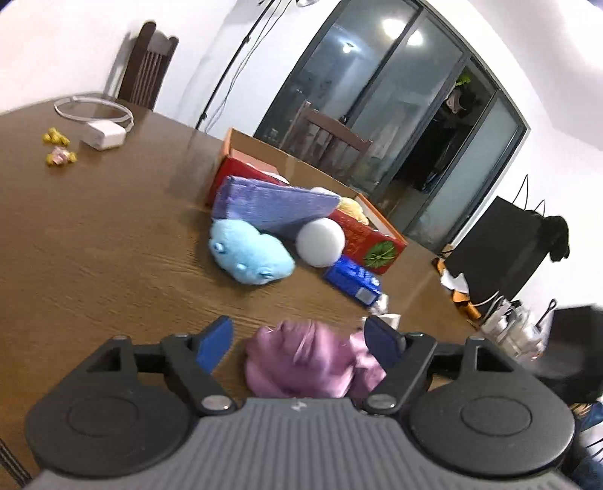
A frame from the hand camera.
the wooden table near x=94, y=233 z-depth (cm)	19.6
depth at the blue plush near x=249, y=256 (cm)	24.6
